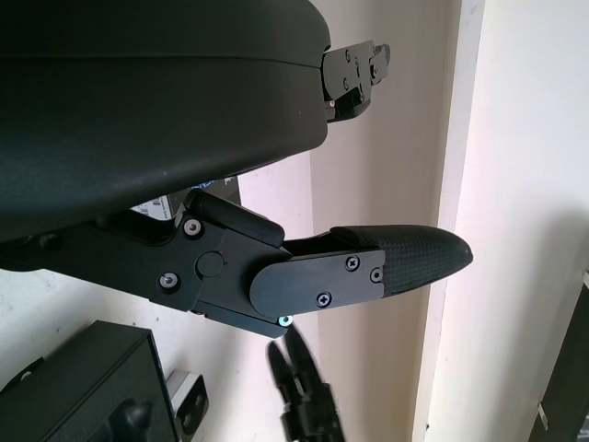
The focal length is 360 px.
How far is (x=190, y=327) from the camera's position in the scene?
0.237 m

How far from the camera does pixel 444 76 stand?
0.332m

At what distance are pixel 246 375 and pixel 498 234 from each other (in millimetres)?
317

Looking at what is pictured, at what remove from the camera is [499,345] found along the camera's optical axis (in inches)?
19.16

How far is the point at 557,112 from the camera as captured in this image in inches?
13.59

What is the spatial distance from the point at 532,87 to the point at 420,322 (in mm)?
293

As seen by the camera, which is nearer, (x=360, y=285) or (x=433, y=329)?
(x=360, y=285)

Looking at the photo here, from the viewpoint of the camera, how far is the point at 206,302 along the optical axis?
0.084 metres

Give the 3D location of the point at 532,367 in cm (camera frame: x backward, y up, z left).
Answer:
(-49.2, -20.7, -32.8)

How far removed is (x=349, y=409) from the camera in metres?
0.616

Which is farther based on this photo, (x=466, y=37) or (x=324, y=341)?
(x=324, y=341)

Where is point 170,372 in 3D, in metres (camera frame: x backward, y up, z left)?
(-0.220, -0.095, 0.076)

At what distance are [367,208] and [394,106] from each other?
0.415 feet

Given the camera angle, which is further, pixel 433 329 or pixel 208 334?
pixel 433 329

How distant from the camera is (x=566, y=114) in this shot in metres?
0.344

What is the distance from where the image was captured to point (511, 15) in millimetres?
318

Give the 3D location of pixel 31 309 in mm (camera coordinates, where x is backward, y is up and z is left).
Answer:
(-137, -35, 101)

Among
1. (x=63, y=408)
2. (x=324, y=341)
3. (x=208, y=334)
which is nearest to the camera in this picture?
(x=63, y=408)

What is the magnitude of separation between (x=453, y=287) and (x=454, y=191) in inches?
6.44

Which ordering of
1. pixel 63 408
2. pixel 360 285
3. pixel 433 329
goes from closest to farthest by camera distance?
pixel 360 285, pixel 63 408, pixel 433 329

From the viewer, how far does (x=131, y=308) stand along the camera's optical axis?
187mm

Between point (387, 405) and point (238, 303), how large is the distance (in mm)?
598

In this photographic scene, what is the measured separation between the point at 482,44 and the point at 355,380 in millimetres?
498
